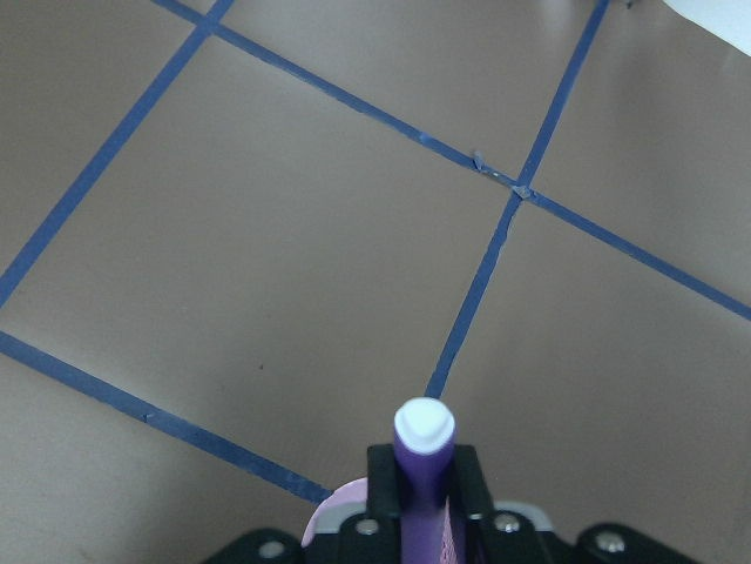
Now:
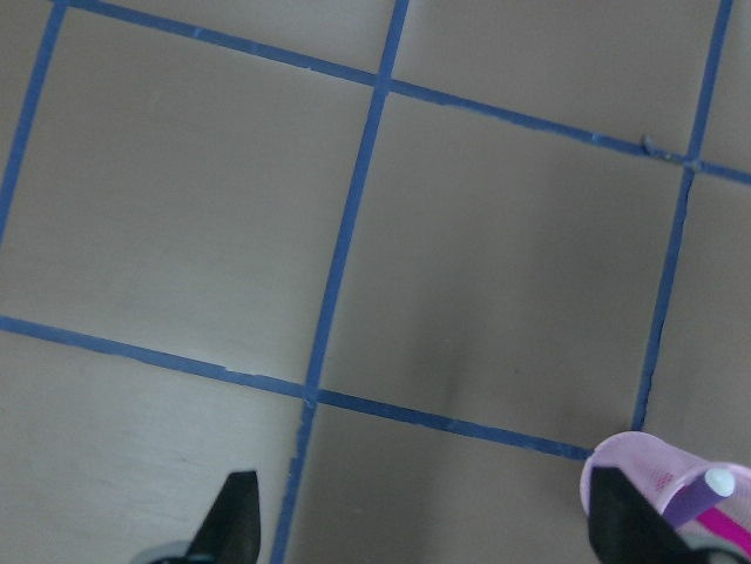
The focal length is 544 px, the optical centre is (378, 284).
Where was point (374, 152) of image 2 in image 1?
[169, 81]
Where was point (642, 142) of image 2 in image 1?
[472, 155]
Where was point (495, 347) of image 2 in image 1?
[242, 328]
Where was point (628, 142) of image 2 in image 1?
[457, 151]
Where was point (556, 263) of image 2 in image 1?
[345, 252]
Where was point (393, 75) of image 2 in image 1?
[222, 21]
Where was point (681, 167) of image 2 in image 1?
[509, 190]
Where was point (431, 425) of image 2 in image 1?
[123, 407]
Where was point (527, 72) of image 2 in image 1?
[364, 57]
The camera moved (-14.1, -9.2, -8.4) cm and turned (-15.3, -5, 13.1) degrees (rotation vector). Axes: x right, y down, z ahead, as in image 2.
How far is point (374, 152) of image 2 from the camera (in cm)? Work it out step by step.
Match in image 1: (169, 81)
Lens distortion: small
With the camera's turn undone = (169, 81) rotated by (15.3, 5, -13.1) degrees = (136, -38)
Parallax in x = 136 - 374 = -238 px
Pixels from centre = 136 - 378 = -242 px
Depth = (focal length × move right - pixels from centre × move ahead) / parallax = (544 × (-14.1) - (-242) × (-8.4)) / (-238) = (-7670.4 - 2032.8) / (-238) = -9703.2 / (-238) = 40.8 cm
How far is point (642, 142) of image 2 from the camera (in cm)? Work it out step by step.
Match in image 1: (472, 155)
Lens distortion: small
With the camera's turn undone = (472, 155) rotated by (15.3, 5, -13.1) degrees = (481, -43)
Parallax in y = -43 - 142 = -185 px
Pixels from centre = -43 - 284 = -327 px
Depth = (focal length × move down - pixels from centre × move ahead) / parallax = (544 × (-9.2) - (-327) × (-8.4)) / (-185) = (-5004.8 - 2746.8) / (-185) = -7751.6 / (-185) = 41.9 cm
